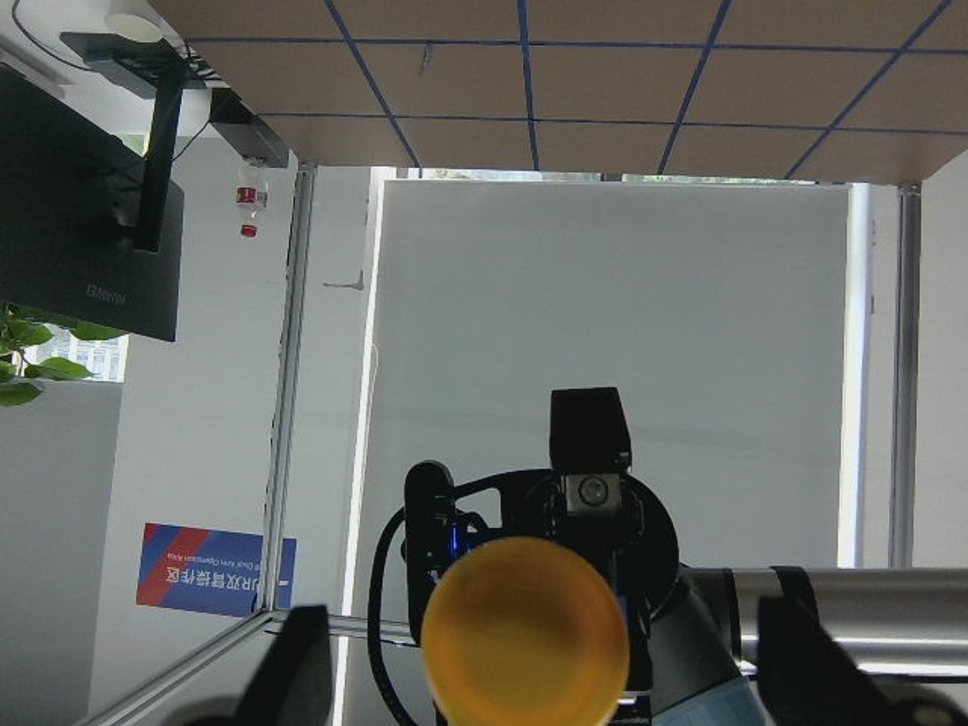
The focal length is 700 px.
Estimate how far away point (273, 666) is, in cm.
12.0
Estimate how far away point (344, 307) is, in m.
2.58
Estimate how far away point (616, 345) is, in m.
2.49
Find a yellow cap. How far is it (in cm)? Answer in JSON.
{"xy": [525, 639], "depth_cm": 14.3}
